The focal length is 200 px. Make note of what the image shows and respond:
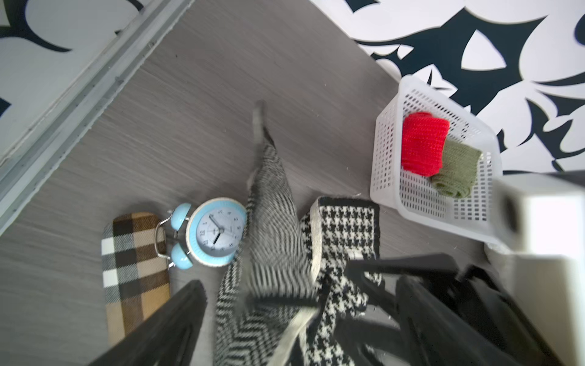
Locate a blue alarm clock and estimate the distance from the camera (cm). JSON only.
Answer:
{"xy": [218, 231], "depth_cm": 26.9}

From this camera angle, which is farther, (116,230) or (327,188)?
(327,188)

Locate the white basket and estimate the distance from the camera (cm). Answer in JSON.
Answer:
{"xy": [379, 152], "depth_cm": 43.4}

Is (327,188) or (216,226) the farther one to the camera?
(327,188)

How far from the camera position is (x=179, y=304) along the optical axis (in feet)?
0.266

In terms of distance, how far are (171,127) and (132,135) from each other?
5.1 cm

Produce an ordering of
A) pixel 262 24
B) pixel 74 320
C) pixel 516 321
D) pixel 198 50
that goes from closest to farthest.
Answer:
pixel 516 321 < pixel 74 320 < pixel 198 50 < pixel 262 24

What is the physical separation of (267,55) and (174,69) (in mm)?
169

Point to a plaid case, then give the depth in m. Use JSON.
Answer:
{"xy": [132, 269], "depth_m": 0.235}

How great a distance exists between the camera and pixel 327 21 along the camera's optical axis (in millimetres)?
482

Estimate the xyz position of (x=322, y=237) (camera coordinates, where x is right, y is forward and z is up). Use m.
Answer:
(0.049, 0.372, -0.102)

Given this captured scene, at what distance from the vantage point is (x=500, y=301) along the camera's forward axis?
0.121 meters

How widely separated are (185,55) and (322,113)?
10.39 inches

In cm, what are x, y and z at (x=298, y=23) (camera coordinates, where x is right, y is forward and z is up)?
(0.5, 44.3, 31.1)

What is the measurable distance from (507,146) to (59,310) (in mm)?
1046

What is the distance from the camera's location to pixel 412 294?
0.268 ft

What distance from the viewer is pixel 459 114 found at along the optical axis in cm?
46.4

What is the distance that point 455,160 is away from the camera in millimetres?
476

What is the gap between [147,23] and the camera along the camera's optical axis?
32.3cm

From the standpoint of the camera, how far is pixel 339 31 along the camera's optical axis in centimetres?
49.3
